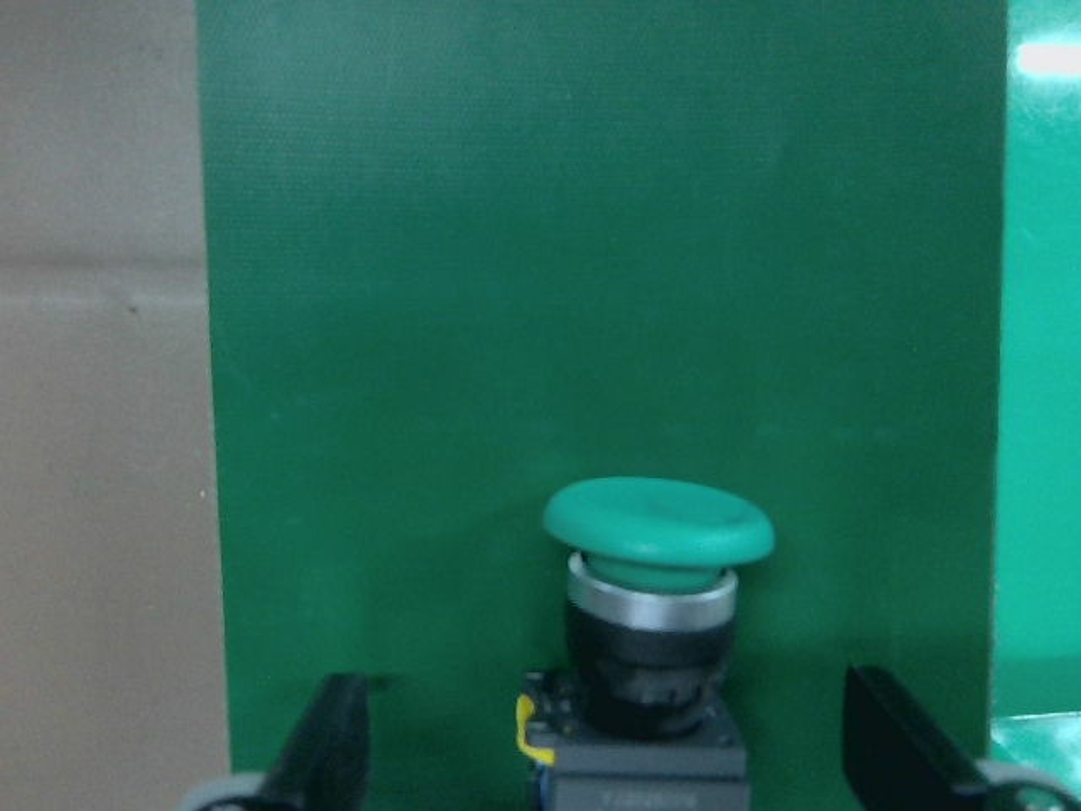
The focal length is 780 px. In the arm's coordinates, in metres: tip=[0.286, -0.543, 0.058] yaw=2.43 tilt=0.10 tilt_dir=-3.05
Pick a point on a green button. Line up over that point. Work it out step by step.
Green button: pixel (657, 560)
Where the gripper would land: (603, 693)
Offset right in the image ≈ 0.006 m
Offset up in the image ≈ 0.033 m
Image right, in the arm's axes = (cos(yaw), sin(yaw)) = (cos(2.43), sin(2.43)) = (-0.757, 0.653)
Image up, in the arm's axes = (-sin(yaw), cos(yaw)) = (-0.653, -0.757)
Move = offset right * image right + offset up * image up = 0.006 * (-0.757, 0.653) + 0.033 * (-0.653, -0.757) = (-0.026, -0.021) m
Target = tip + move = (0.286, -0.543) + (-0.026, -0.021) = (0.260, -0.564) m
Distance to move = sqrt((-0.026)^2 + (-0.021)^2) = 0.033 m
Lined up to begin with (within 0.02 m)? 0.033 >= 0.02, so no
